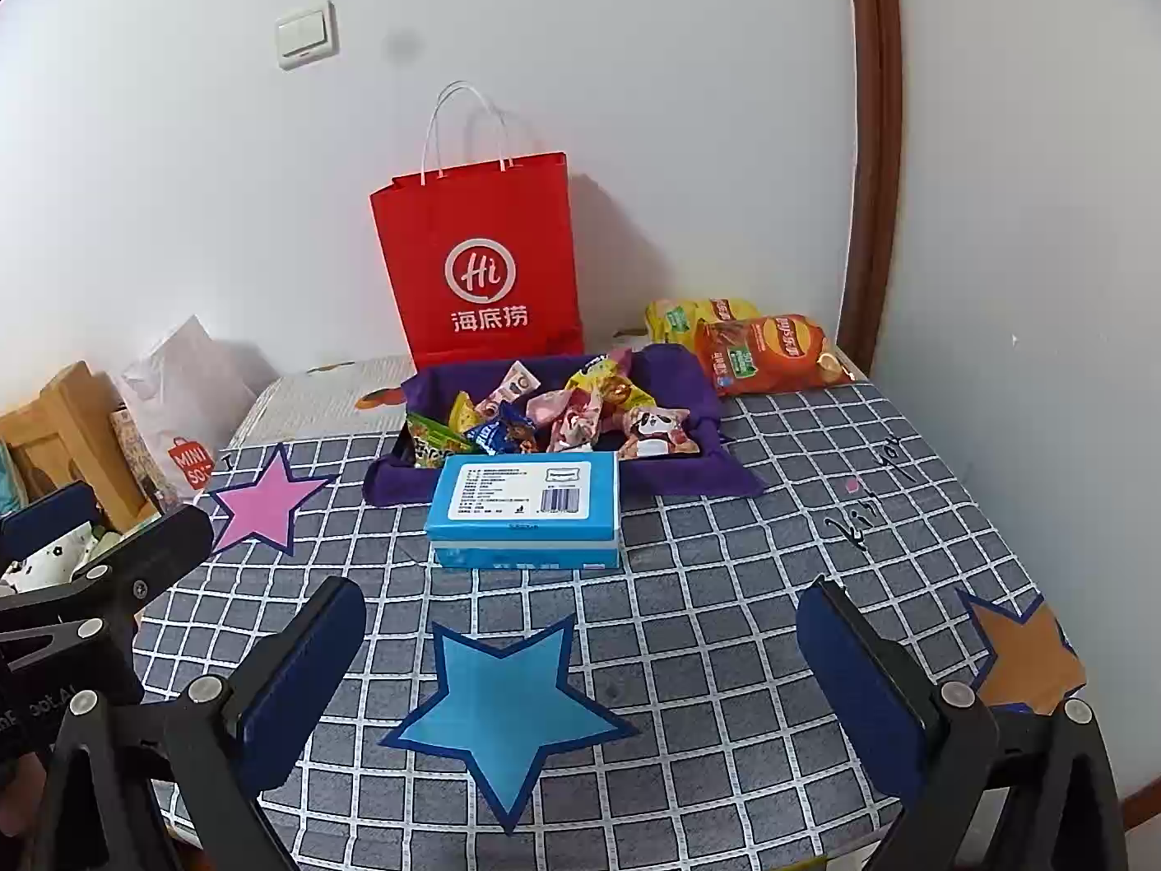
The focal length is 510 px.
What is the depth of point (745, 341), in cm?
58.9
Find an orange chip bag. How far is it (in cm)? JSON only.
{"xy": [775, 354], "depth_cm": 58.1}
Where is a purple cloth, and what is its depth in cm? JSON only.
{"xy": [665, 372], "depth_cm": 59.8}
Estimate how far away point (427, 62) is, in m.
0.500
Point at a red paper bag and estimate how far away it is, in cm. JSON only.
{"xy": [473, 242], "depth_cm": 54.2}
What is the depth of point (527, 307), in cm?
60.3
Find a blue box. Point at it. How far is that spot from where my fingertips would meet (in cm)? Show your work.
Where the fingertips would meet: at (585, 576), depth ~ 12.9 cm
Blue box: at (541, 510), depth ~ 39.3 cm
Forward = object depth - fingertip depth = 39.3 - 12.9 = 26.4 cm
Right of the fingertips ~ -3.2 cm
Down from the fingertips ~ 2.1 cm
Straight-line distance = sqrt(forward**2 + right**2 + down**2) = sqrt(26.4**2 + (-3.2)**2 + 2.1**2) = 26.7 cm
